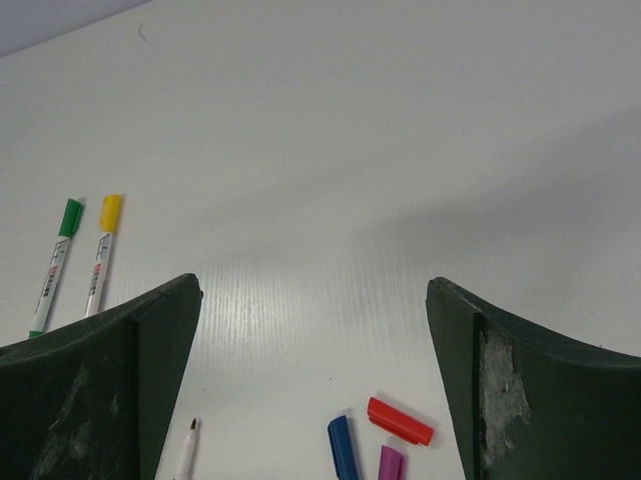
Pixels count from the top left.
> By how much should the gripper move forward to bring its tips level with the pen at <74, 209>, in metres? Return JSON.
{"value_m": 0.190}
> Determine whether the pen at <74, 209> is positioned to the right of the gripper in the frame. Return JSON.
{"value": false}
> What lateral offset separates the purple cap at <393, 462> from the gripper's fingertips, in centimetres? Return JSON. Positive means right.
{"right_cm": 4.2}
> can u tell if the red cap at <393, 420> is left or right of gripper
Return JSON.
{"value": "right"}
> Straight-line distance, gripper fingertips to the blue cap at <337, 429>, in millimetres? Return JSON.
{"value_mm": 144}
